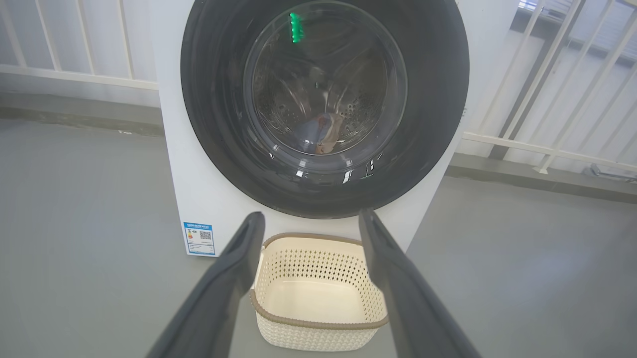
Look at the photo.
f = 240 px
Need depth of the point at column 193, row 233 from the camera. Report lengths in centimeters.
58.4
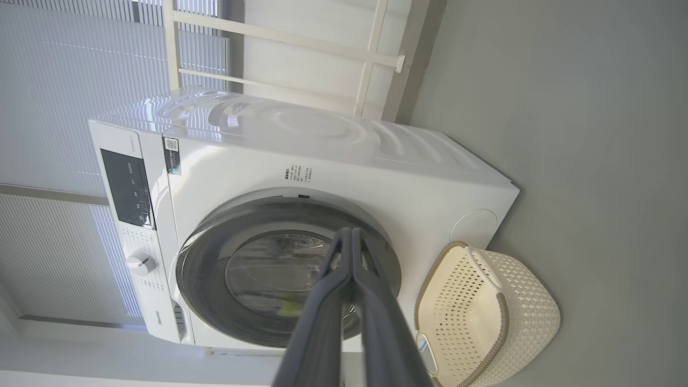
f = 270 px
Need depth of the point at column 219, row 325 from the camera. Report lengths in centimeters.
59.5
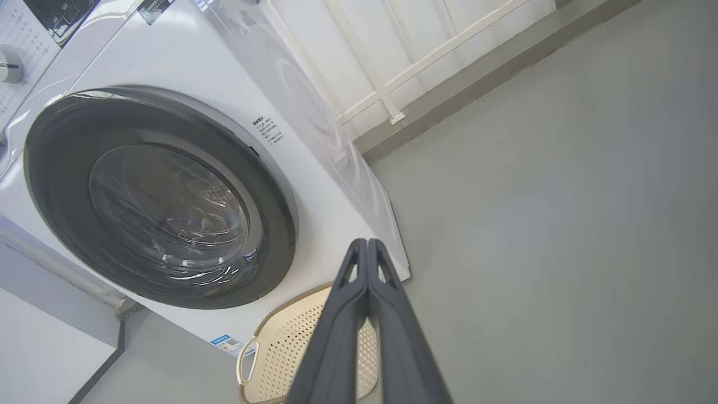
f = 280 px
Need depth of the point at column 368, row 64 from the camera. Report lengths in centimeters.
112.1
